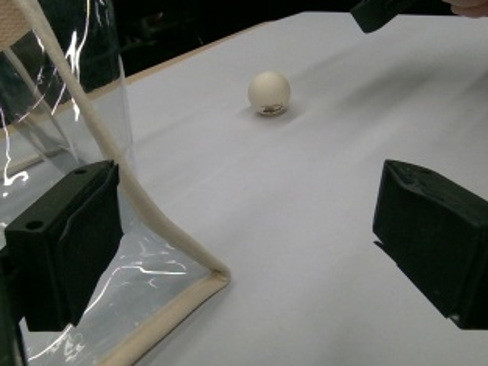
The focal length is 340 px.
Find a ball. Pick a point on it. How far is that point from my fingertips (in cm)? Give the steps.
Where the fingertips would meet: at (254, 185), depth ≈ 11.2 cm
Ball: at (268, 89), depth ≈ 30.9 cm
Forward = object depth − fingertip depth = 30.9 − 11.2 = 19.7 cm
Right of the fingertips ≈ 3.1 cm
Down from the fingertips ≈ -8.4 cm
Distance = √(forward² + right² + down²) = √(19.7² + 3.1² + (-8.4)²) = 21.6 cm
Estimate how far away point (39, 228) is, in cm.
6.7
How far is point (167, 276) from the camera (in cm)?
19.4
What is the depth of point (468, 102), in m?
0.30
